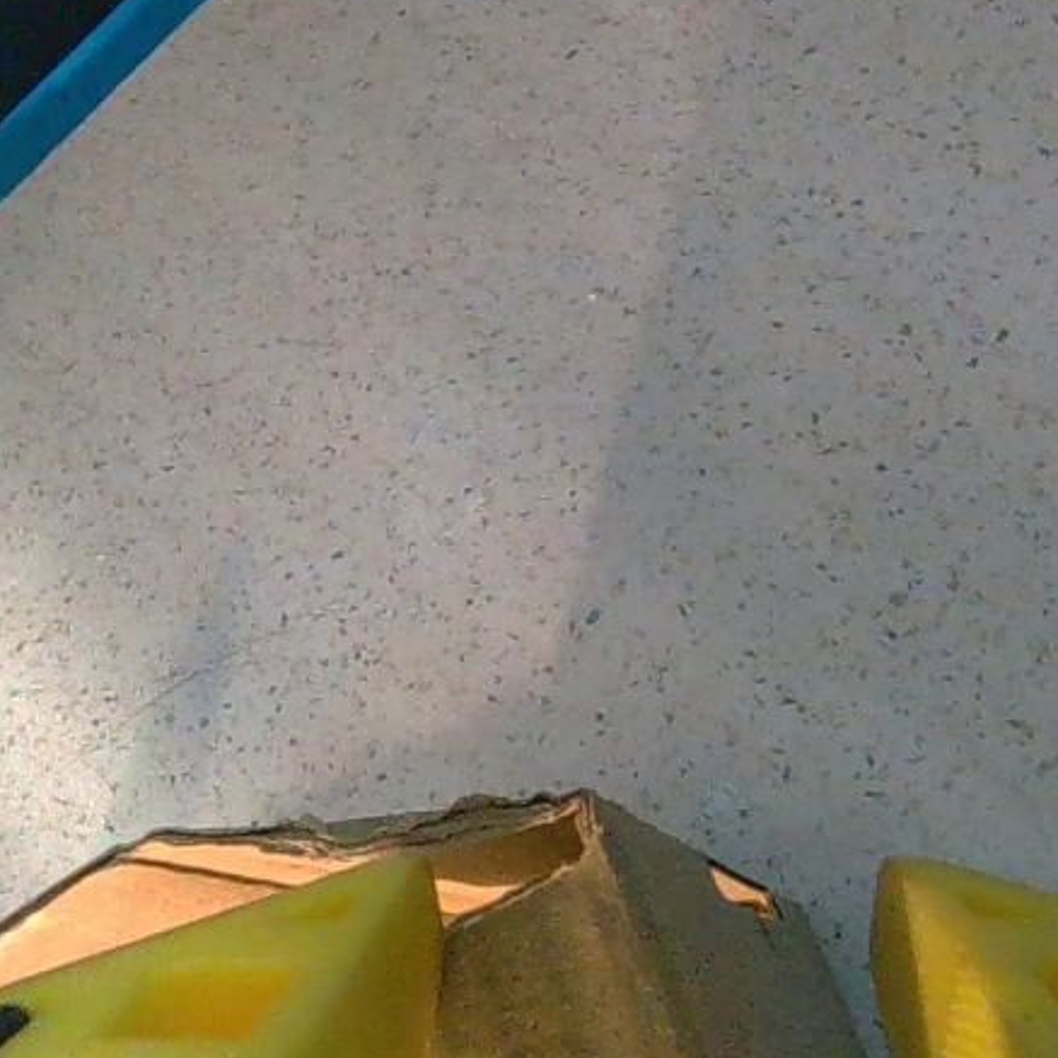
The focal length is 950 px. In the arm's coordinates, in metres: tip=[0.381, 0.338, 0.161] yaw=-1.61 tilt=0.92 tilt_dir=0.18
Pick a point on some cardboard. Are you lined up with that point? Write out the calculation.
Cardboard: at (629, 981)
Spot straight below the gripper: (655, 906)
Gap right in the picture ≈ -0.001 m
Gap up in the picture ≈ -0.007 m
Picture right, in the arm's axes = (cos(yaw), sin(yaw)) = (cos(-1.61), sin(-1.61)) = (-0.039, -0.999)
Picture up, in the arm's axes = (-sin(yaw), cos(yaw)) = (0.999, -0.039)
Move = gap right × picture right + gap up × picture up = -0.001 × (-0.039, -0.999) + (-0.007) × (0.999, -0.039) = (-0.007, 0.001) m
New position = tip + move = (0.381, 0.338) + (-0.007, 0.001) = (0.374, 0.339) m
Distance to move = √((-0.007)² + 0.001²) = 0.007 m
Lined up (within 0.02 m)? 0.007 < 0.02, so yes
